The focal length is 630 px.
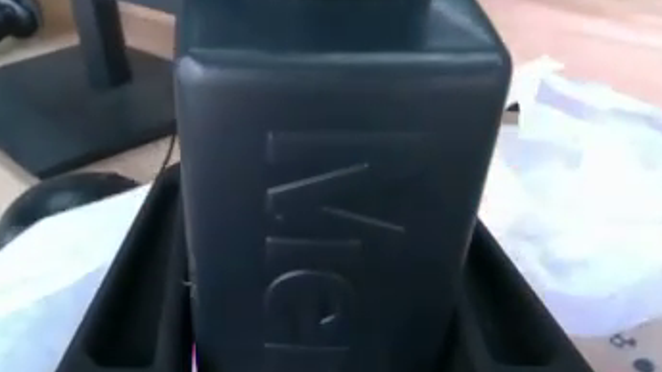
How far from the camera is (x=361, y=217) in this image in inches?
2.87

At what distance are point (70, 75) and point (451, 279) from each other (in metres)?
0.521

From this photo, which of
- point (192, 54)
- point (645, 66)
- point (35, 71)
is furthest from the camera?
point (35, 71)

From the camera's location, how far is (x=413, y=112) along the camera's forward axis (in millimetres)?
65

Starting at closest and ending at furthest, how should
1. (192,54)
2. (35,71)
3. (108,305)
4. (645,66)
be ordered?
(192,54) < (108,305) < (645,66) < (35,71)

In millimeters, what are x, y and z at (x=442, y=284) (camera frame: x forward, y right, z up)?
(80, 14, -12)

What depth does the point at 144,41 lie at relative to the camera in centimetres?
60.6

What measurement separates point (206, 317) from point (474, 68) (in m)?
0.045

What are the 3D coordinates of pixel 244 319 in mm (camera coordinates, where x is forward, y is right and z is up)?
(81, -11, -18)

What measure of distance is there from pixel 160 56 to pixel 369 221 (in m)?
0.535

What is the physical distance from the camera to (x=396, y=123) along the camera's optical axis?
66 millimetres

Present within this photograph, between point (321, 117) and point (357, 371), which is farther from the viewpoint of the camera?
point (357, 371)

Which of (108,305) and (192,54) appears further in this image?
(108,305)

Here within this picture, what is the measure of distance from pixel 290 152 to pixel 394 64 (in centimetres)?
1.4

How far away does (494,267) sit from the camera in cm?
10.2

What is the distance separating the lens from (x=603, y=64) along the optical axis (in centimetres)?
42.8

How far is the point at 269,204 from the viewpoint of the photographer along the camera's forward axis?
71 millimetres

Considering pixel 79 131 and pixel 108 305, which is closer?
pixel 108 305

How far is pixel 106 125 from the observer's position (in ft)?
1.460

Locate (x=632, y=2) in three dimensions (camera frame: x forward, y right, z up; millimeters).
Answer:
(408, 182, 112)

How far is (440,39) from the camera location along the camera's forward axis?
0.066 m
